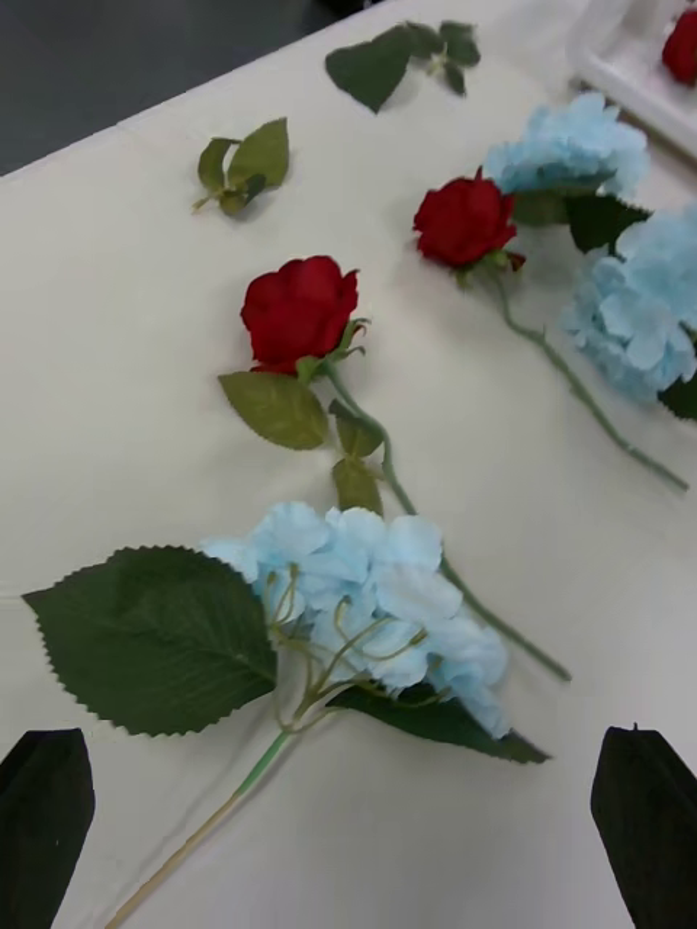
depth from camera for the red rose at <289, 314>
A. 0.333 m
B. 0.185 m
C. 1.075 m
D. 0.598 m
A
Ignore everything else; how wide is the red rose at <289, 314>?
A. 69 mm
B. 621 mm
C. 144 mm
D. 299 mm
A
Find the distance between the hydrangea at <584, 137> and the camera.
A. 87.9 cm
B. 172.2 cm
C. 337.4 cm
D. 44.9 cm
D
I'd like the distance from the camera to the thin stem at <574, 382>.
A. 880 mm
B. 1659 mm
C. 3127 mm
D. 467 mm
D
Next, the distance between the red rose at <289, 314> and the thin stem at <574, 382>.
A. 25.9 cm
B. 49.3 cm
A
